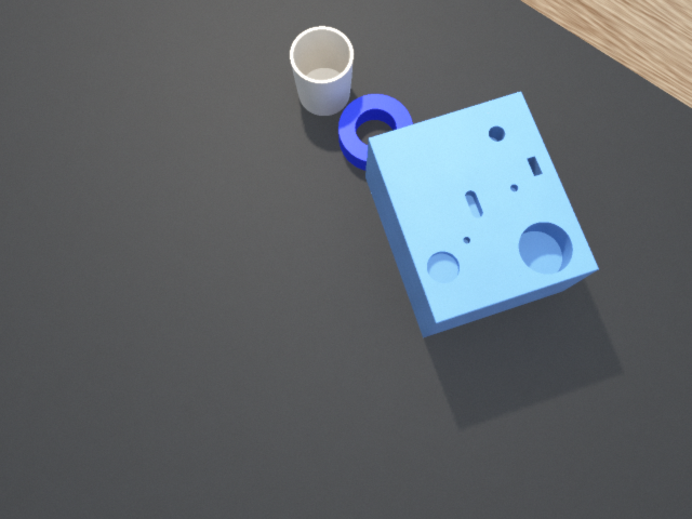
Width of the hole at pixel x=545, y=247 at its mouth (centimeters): 3.5
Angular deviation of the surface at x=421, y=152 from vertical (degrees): 90
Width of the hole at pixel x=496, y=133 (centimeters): 1.1
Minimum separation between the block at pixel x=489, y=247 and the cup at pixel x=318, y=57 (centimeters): 5.7
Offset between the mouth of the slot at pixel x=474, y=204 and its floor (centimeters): 0.9
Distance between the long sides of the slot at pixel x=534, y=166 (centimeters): 0.6
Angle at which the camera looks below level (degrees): 76
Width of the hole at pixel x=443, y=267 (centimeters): 2.1
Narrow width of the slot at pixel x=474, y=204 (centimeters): 0.7
